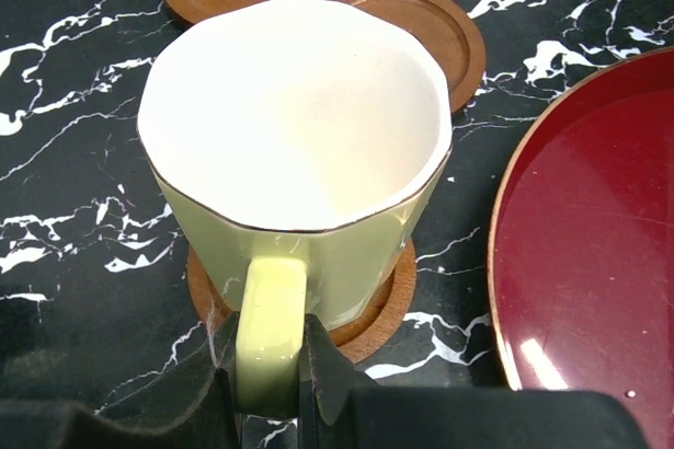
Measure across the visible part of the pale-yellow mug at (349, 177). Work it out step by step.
True size ≈ 7.4 cm
Endpoints: (188, 238), (449, 140)
Size in pixels = √((449 − 188)² + (238 − 140)²) = 279 px
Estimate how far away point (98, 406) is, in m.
0.22
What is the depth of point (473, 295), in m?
0.23
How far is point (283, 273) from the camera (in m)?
0.12
